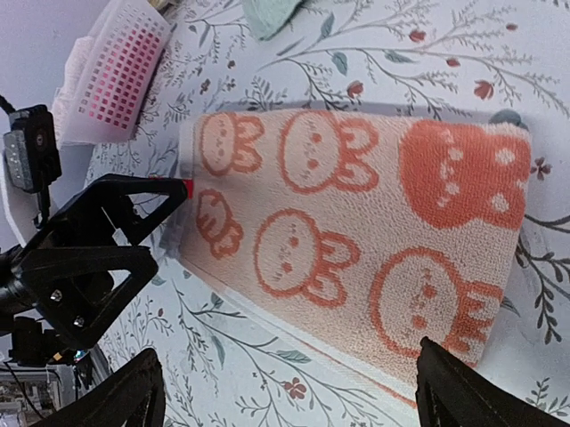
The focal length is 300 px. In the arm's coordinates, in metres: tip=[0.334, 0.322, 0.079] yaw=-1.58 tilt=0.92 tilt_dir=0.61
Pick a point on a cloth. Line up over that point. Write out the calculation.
Cloth: at (365, 227)
Where the gripper would land: (356, 342)
Error right in the image ≈ 0.008 m
Error up in the image ≈ 0.055 m
Image right, in the arm's axes = (cos(yaw), sin(yaw)) = (cos(-1.58), sin(-1.58)) = (-0.009, -1.000)
Image up, in the arm's axes = (-sin(yaw), cos(yaw)) = (1.000, -0.009)
Move = error right × image right + error up × image up = 0.008 × (-0.009, -1.000) + 0.055 × (1.000, -0.009) = (0.055, -0.008) m
Target = tip + move = (0.334, 0.322) + (0.055, -0.008) = (0.389, 0.314) m
Distance to move = √(0.055² + (-0.008)²) = 0.056 m
Lined up before the move (within 0.02 m)? 0.056 ≥ 0.02, so no
